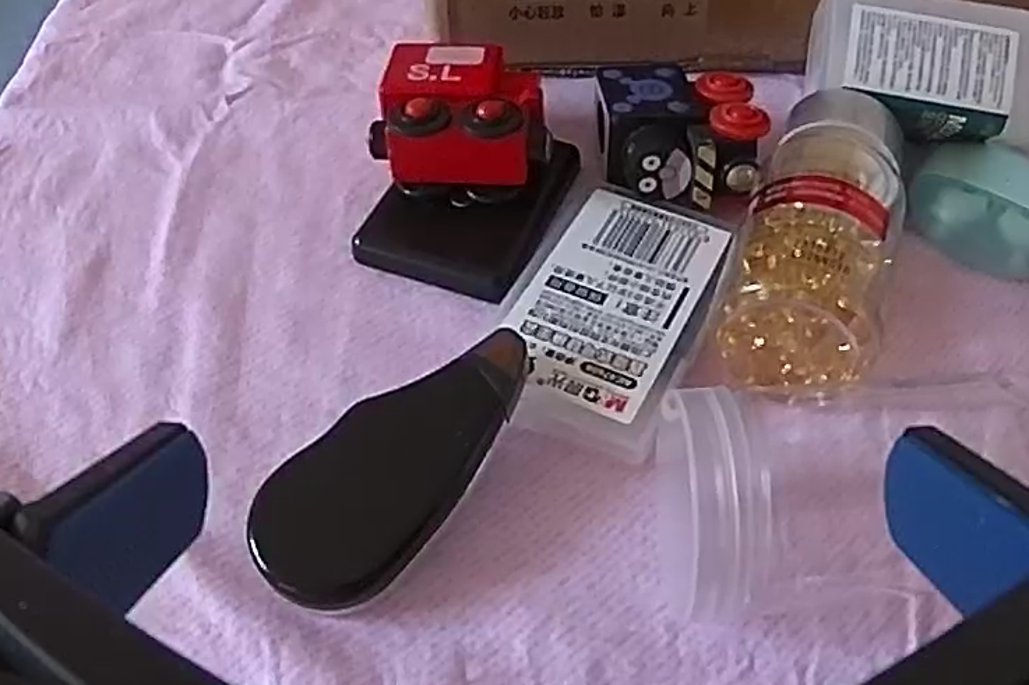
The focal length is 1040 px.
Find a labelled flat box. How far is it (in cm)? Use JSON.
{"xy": [622, 313], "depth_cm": 28.4}
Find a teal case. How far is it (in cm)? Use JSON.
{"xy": [992, 208], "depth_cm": 30.4}
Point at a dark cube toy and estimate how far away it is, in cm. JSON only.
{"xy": [670, 136], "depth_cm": 31.5}
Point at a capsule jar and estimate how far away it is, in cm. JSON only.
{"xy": [818, 242], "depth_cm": 25.6}
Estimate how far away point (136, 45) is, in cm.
39.6
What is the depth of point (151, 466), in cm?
12.2
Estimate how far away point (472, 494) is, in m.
0.252
